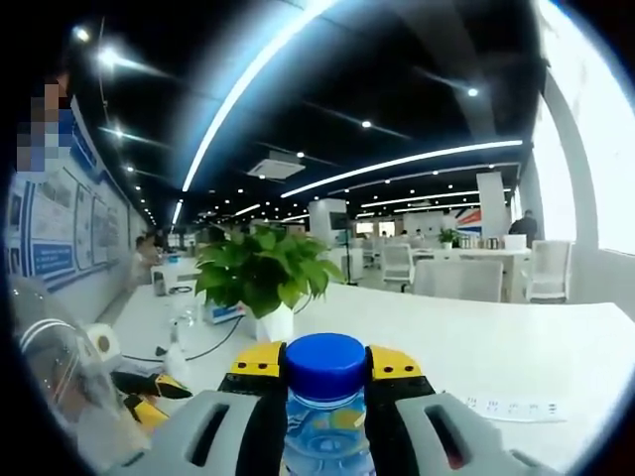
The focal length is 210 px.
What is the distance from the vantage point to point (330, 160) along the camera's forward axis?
3832 mm

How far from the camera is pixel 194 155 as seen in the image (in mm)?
2962

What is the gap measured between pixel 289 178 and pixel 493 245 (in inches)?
170.09

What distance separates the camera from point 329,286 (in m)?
1.260

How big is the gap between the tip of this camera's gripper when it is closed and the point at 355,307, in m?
0.724

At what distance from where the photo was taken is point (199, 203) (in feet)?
15.073

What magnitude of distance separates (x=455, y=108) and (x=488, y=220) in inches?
111.66

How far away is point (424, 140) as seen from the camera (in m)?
2.989

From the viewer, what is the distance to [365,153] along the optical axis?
11.716 feet

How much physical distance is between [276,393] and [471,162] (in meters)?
5.016

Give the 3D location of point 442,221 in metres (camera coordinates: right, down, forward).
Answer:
(2.686, -0.533, 4.323)

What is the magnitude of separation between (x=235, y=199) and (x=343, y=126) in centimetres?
326.7

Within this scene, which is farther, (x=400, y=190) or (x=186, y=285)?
(x=400, y=190)

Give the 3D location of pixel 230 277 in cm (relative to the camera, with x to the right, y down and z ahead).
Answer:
(-20.4, 7.0, 41.6)

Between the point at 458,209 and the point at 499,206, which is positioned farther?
the point at 458,209

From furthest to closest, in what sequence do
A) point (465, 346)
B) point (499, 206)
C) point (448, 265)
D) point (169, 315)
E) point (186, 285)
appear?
point (499, 206) > point (186, 285) > point (448, 265) > point (169, 315) > point (465, 346)

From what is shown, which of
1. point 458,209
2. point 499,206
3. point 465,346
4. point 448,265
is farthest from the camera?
point 458,209

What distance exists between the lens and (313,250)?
496mm

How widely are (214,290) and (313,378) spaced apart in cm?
42.4

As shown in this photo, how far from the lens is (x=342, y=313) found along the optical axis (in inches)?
29.67

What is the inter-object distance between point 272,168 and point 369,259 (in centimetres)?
295.2

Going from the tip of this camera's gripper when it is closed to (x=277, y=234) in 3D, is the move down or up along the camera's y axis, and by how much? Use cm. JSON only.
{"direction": "up", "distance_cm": 7.9}

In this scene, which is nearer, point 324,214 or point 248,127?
point 248,127

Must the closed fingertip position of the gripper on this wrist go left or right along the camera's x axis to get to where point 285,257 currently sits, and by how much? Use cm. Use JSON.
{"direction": "left", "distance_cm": 9.7}

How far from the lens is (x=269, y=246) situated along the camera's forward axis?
44.3cm

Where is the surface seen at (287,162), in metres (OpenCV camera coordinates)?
(-0.713, -1.525, 3.627)

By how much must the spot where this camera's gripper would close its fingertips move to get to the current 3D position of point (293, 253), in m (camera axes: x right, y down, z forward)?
(-0.083, -0.036, 0.333)
